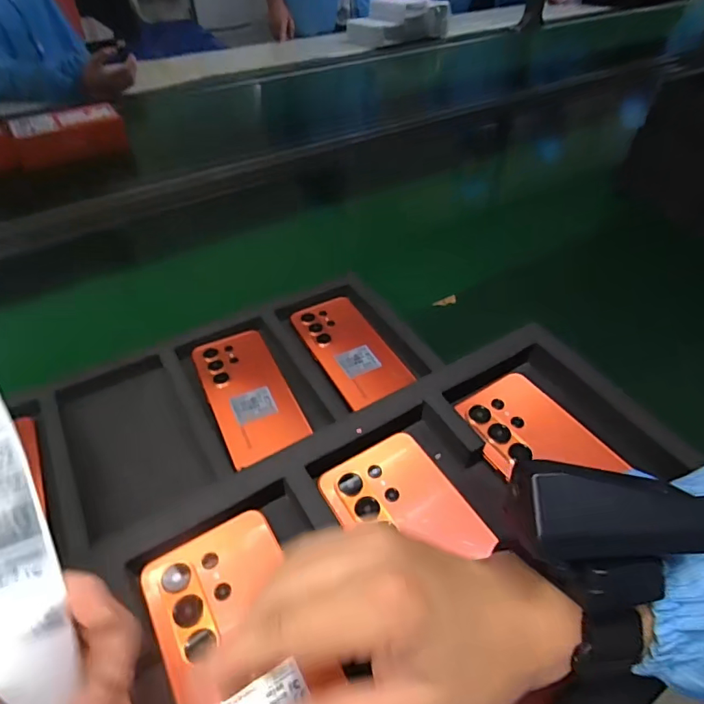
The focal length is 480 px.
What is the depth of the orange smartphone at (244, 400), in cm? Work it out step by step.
Opposite edges: (216, 340), (274, 454)
Real size parallel to the image plane ≈ 13.0 cm
Size in pixels = sqrt((274 - 216)^2 + (454 - 340)^2) = 128 px
Depth = focal length * real size / size in pixels = 480 * 13.0 / 128 = 48.8 cm
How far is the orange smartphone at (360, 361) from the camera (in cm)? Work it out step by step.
Opposite edges: (319, 303), (387, 396)
Real size parallel to the image plane ≈ 12.7 cm
Size in pixels = sqrt((387 - 319)^2 + (396 - 303)^2) = 115 px
Depth = focal length * real size / size in pixels = 480 * 12.7 / 115 = 53.0 cm
